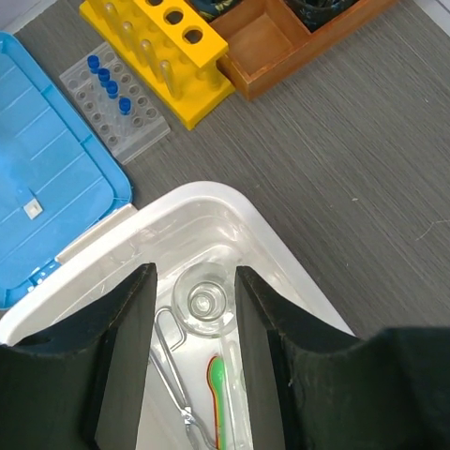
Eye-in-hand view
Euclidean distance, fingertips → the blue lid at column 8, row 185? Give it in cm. ~41.7 centimetres.
